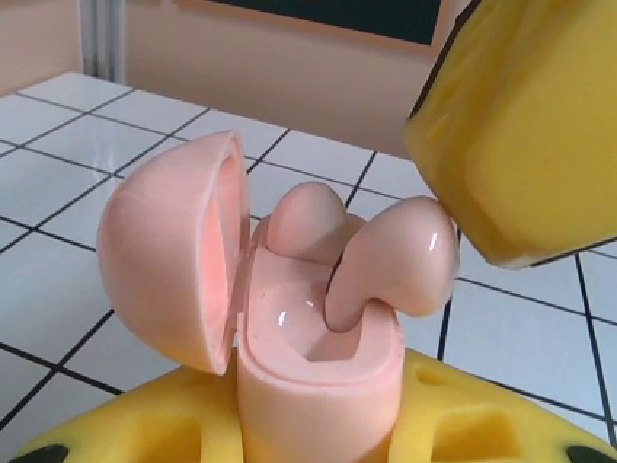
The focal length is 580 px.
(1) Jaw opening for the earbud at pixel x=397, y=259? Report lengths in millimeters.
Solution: Close to 18 mm.
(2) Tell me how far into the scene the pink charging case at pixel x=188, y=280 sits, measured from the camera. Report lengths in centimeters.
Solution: About 6.9 cm from the camera.
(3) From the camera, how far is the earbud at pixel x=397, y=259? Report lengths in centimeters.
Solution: Its depth is about 7.6 cm.
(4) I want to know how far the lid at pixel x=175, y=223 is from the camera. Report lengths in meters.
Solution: That's 0.070 m.
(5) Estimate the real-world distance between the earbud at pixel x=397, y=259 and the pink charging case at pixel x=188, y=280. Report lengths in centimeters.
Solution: roughly 2.7 cm
